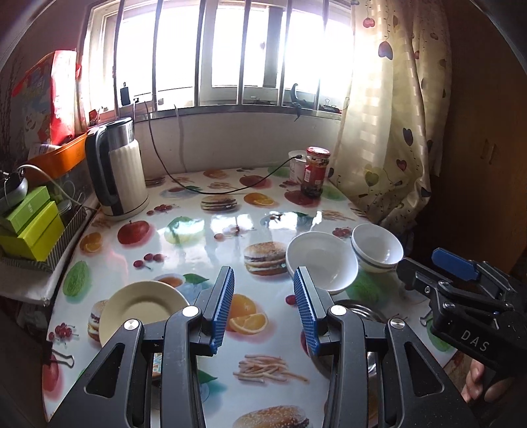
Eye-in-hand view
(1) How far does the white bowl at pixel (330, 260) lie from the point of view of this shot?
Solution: roughly 0.299 m
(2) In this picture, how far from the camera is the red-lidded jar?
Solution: roughly 0.496 m
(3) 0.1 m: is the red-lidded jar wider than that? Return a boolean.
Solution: false
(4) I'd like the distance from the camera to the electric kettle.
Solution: roughly 0.335 m
